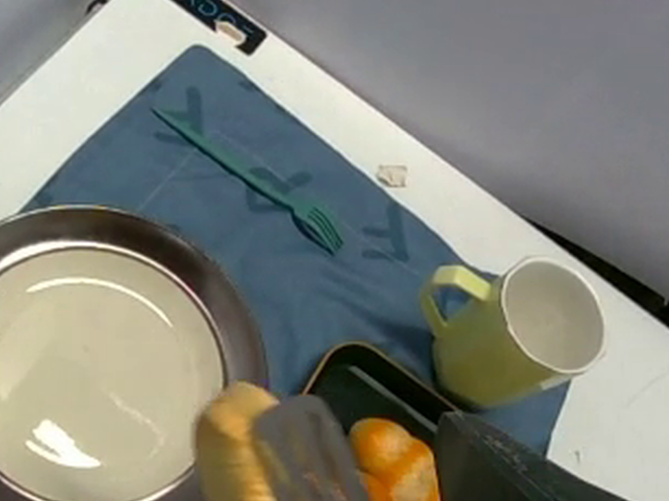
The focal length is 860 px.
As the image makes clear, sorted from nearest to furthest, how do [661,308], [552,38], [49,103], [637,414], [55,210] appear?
[55,210] < [49,103] < [552,38] < [637,414] < [661,308]

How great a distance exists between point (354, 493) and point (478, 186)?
1.553ft

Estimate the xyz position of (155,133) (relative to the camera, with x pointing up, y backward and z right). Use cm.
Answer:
(8.8, -64.5, -13.5)

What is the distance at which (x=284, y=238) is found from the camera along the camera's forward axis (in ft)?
2.128

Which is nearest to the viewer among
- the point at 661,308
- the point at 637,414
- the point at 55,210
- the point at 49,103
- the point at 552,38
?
the point at 55,210

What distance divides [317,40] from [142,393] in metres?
0.357

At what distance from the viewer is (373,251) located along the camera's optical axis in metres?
0.679

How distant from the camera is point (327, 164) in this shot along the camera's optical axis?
704mm

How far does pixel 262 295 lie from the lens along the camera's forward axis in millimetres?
616

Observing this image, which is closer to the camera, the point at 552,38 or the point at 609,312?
the point at 552,38

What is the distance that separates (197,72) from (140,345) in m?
0.248

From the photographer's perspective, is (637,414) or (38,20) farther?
(637,414)

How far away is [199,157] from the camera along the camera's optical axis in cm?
65.1

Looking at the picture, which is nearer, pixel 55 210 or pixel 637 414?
pixel 55 210

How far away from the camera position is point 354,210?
0.692m

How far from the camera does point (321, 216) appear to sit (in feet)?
2.203

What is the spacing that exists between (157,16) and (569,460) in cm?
48.0

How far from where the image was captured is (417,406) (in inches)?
24.59

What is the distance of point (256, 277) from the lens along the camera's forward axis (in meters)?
0.621

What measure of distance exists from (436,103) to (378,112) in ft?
0.163

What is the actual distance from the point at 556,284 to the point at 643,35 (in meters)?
0.191

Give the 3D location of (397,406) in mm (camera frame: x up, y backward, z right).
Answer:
(-113, -622, 45)

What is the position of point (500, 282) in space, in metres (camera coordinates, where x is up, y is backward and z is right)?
(-0.021, -0.574, 0.106)
